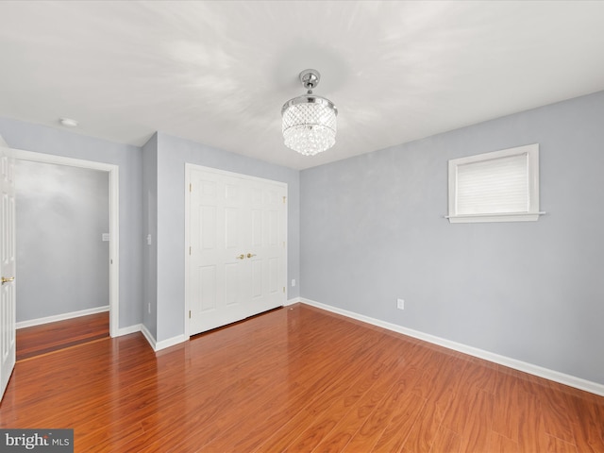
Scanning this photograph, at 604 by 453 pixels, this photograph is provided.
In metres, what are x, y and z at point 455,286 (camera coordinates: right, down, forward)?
(1.71, 0.67, 2.74)

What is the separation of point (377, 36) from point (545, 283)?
253 cm

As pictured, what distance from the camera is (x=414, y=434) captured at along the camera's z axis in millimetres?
1628

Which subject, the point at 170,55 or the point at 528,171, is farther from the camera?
the point at 528,171

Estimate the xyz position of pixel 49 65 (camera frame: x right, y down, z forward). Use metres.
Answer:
(-1.70, -1.09, 1.65)

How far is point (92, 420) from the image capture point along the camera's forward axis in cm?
171

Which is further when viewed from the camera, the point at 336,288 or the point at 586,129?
the point at 336,288

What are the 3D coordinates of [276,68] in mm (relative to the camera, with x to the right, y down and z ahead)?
(-178, -1084, 1680)

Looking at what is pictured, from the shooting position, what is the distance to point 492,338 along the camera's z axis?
8.17 ft

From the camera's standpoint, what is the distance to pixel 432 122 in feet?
8.37

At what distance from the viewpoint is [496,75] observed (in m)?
1.80

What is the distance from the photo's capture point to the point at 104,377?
2.21 m

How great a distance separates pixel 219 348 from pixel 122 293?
59.6 inches

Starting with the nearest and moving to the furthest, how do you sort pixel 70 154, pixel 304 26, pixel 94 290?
pixel 304 26
pixel 70 154
pixel 94 290

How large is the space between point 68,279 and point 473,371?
5319 millimetres

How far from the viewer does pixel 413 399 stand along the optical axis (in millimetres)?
1954

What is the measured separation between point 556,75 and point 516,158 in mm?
764

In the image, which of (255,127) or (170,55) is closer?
(170,55)

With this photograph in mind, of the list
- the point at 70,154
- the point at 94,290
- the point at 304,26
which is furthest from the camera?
the point at 94,290

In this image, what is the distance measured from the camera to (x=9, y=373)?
217 cm

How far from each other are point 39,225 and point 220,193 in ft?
8.59

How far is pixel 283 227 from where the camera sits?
4285 mm

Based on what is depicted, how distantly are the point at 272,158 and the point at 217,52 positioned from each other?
2.24m
